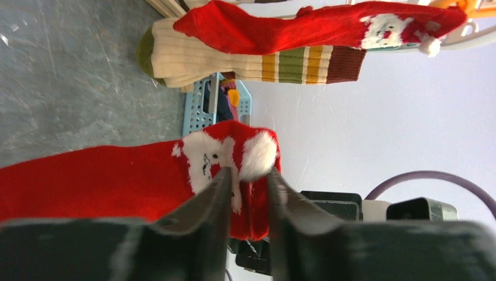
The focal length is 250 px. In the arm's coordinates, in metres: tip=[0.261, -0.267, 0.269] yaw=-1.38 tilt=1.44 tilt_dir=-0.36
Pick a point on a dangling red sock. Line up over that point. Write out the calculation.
Dangling red sock: pixel (99, 181)
Where the gripper would land: (137, 173)
Error right in the image ~ -0.003 m
Error up in the image ~ -0.006 m
Image right, in the arm's axes = (cos(yaw), sin(yaw)) = (cos(-1.38), sin(-1.38)) = (0.190, -0.982)
Image up, in the arm's axes = (-sin(yaw), cos(yaw)) = (0.982, 0.190)
Move = error right * image right + error up * image up = -0.003 * (0.190, -0.982) + (-0.006) * (0.982, 0.190) = (-0.006, 0.002) m
New position = tip + move = (0.261, -0.267) + (-0.006, 0.002) = (0.255, -0.265) m
Length of the move = sqrt((-0.006)**2 + 0.002**2) = 0.006 m
Lined up before the move (within 0.02 m)? 0.006 < 0.02, so yes
